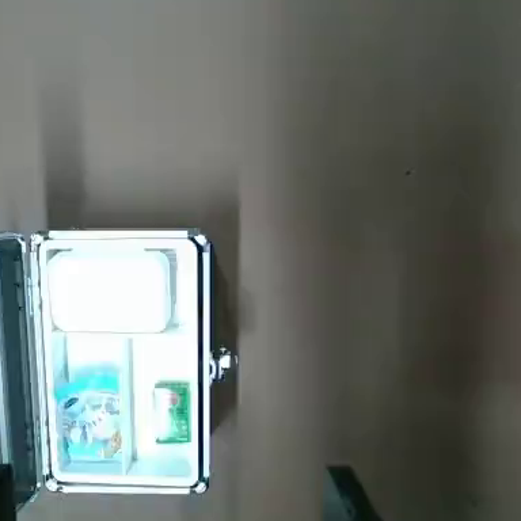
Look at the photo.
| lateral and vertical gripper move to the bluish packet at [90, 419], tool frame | 110 millimeters to the left, 114 millimeters down |
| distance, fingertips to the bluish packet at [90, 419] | 396 millimeters |
